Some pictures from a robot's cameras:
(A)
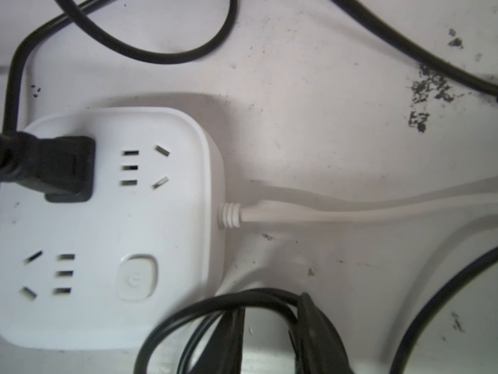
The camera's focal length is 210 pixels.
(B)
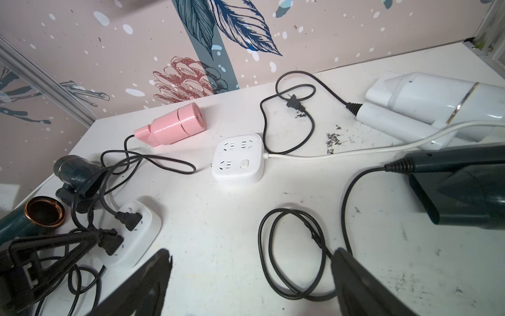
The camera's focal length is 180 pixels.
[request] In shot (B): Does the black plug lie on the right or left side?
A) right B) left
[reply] B
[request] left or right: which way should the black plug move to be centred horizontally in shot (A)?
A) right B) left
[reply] A
